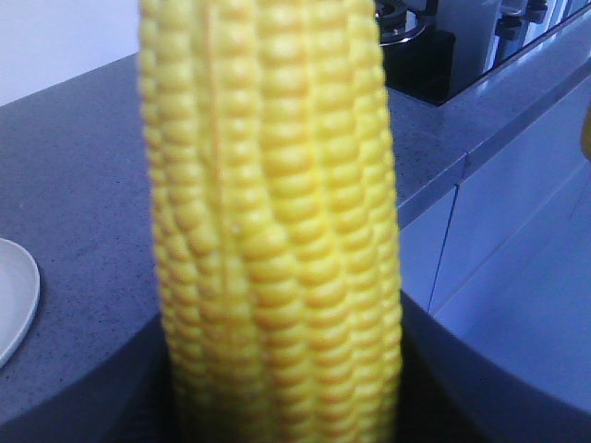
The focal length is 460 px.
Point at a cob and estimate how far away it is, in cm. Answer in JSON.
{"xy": [278, 212], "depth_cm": 7.2}
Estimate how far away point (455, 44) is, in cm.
80.6
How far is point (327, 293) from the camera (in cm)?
7.6
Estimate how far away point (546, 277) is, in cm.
142.8
